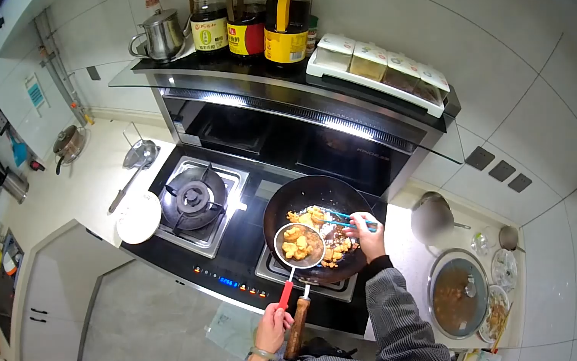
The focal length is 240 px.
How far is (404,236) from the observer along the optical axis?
2.463 ft

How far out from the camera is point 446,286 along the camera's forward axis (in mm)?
588

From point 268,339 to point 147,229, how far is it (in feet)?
1.829

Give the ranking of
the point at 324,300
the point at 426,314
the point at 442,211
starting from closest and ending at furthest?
the point at 426,314 < the point at 442,211 < the point at 324,300

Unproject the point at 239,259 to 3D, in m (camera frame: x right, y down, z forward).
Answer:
(-0.155, 0.246, 0.699)

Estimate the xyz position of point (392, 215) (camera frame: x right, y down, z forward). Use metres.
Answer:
(0.382, 0.123, 0.796)

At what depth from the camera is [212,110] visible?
1.003 metres

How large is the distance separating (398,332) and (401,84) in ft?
1.633

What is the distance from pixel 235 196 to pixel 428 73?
0.697m

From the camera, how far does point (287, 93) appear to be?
0.556 meters

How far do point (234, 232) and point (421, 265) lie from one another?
2.195 feet

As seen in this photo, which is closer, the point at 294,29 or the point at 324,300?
the point at 294,29

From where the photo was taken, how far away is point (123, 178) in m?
0.809

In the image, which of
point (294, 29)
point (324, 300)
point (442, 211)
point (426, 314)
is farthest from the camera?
point (324, 300)

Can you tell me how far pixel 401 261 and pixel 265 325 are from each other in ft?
1.714

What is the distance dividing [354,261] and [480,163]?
54.6 cm

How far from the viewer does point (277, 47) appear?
0.427 meters

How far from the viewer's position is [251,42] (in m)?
0.471

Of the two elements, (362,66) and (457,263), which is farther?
(457,263)

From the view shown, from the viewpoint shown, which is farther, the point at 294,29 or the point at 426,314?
the point at 426,314

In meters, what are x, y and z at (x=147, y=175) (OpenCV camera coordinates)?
(-0.569, -0.037, 0.832)

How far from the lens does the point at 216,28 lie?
0.444 meters

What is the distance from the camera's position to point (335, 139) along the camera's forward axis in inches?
34.96
